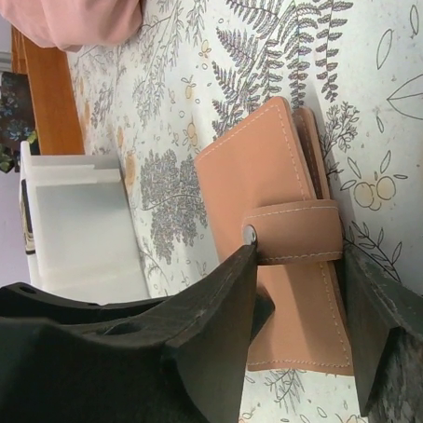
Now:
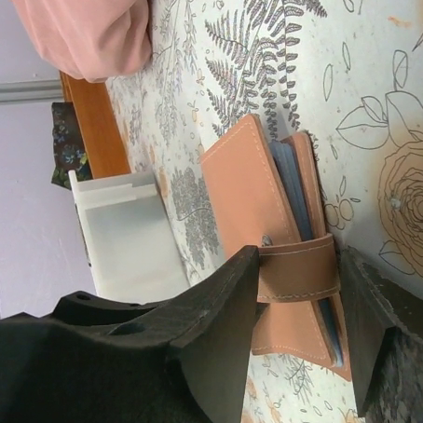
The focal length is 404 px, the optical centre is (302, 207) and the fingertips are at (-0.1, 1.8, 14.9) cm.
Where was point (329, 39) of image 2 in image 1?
[393, 2]
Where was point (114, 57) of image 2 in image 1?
[100, 21]
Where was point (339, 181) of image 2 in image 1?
[381, 156]
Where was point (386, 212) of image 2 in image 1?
out of view
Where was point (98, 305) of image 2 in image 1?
[48, 300]
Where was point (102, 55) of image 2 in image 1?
[87, 16]
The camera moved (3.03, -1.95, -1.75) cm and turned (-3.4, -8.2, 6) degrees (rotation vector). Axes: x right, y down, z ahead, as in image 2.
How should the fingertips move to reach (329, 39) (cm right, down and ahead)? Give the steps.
In image 1: (393, 2)
Lens distortion: small
With the camera's turn undone = (393, 2) rotated by (3.4, 8.2, -6) degrees = (435, -51)
Parallax in x = 435 - 329 = 106 px
Pixels from centre = 435 - 302 = 133 px
Depth = (focal length * move right - pixels from centre * move ahead) / parallax = (404 * 3.03 - 133 * (-1.75)) / 106 = (1224.12 - (-232.75)) / 106 = 1456.87 / 106 = 13.7 cm
Right of the camera = (x - centre x) * depth / focal length = (329 - 302) * 13.7 / 404 = 0.9 cm
Down from the camera = (y - centre y) * depth / focal length = (39 - 207) * 13.7 / 404 = -5.7 cm
Offset = (right, down, depth) - fingertips = (0.9, -5.7, 13.7) - (-0.1, 1.8, 14.9) = (1.0, -7.5, -1.2) cm
Between the fingers? no
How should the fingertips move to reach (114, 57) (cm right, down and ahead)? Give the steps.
In image 1: (100, 21)
Lens distortion: small
With the camera's turn undone = (100, 21) rotated by (3.4, 8.2, -6) degrees = (145, 22)
Parallax in y = 22 - 57 = -35 px
Pixels from centre = 22 - 207 = -185 px
Depth = (focal length * move down - pixels from centre * move ahead) / parallax = (404 * (-1.95) - (-185) * (-1.75)) / (-35) = (-787.8 - 323.75) / (-35) = -1111.55 / (-35) = 31.8 cm
Right of the camera: about -14.9 cm
Down from the camera: about -11.9 cm
Offset = (right, down, depth) - fingertips = (-14.9, -11.9, 31.8) - (-0.1, 1.8, 14.9) = (-14.8, -13.7, 16.9) cm
Between the fingers? no
